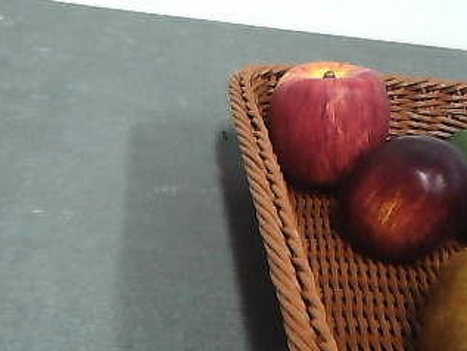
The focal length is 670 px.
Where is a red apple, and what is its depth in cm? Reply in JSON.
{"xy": [329, 108], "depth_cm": 36.2}
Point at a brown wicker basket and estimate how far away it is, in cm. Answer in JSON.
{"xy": [349, 304], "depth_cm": 31.6}
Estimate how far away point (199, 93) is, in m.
0.530
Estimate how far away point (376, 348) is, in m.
0.294
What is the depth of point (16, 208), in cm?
36.4
